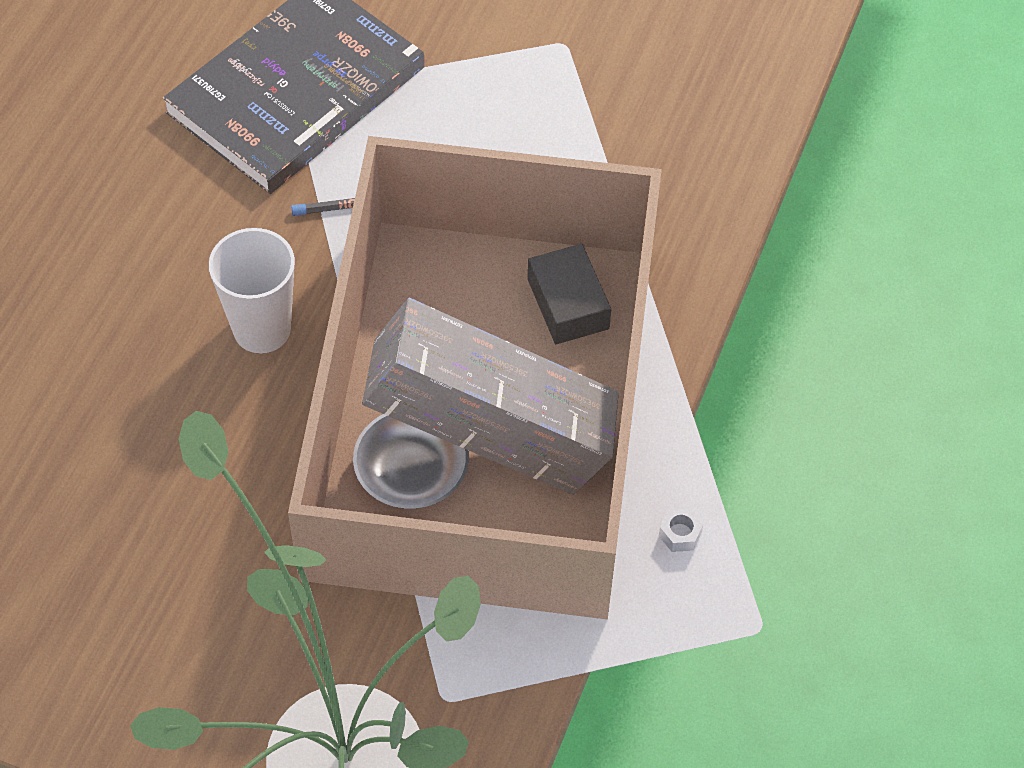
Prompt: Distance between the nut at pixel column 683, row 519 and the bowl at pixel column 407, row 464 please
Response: 24 cm

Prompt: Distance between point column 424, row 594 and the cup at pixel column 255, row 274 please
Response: 33 cm

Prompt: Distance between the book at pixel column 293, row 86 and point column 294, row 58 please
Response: 3 cm

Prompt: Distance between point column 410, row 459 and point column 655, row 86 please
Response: 48 cm

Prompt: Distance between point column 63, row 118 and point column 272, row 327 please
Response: 35 cm

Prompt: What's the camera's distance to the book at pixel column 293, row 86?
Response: 203 cm

